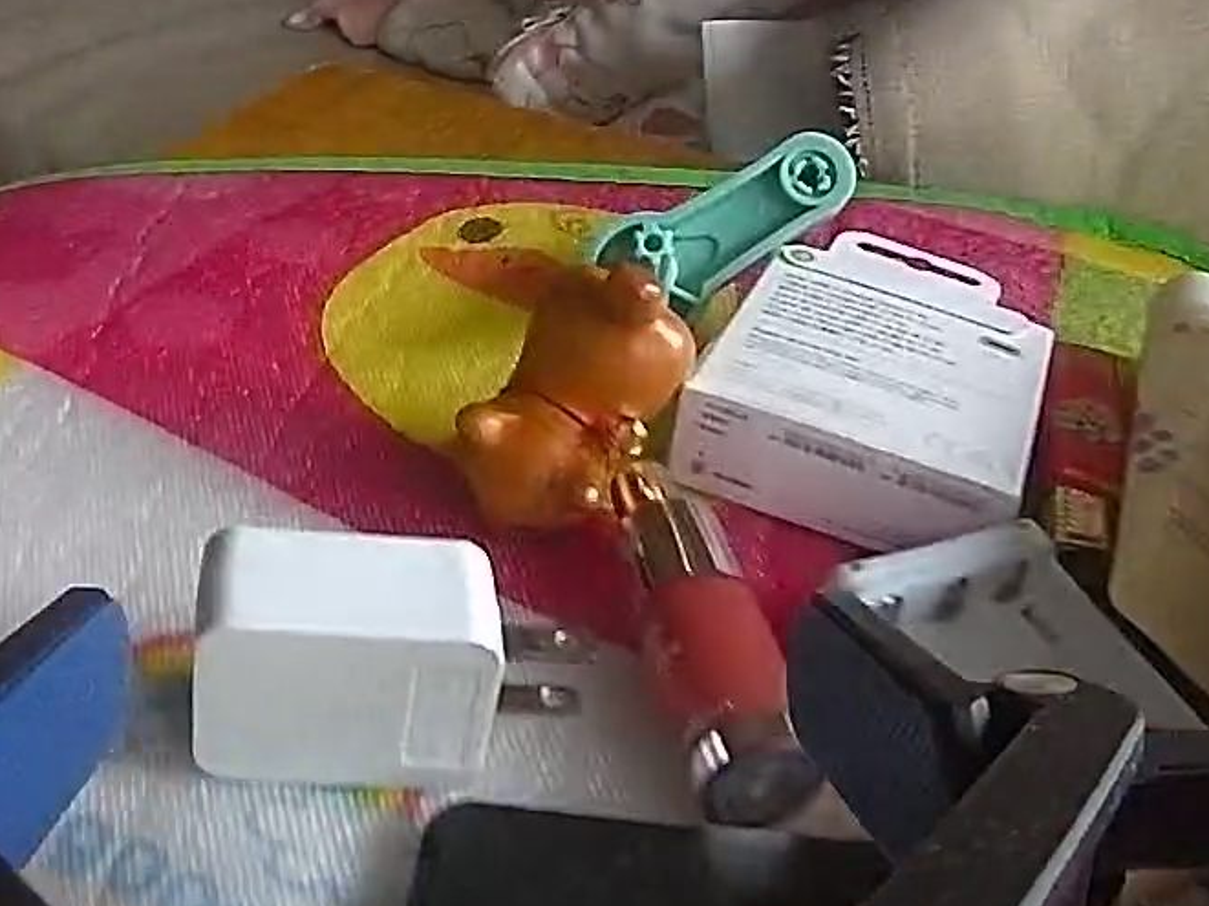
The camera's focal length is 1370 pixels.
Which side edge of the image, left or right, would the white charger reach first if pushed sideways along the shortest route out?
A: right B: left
B

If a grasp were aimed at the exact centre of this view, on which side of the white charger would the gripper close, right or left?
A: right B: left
A

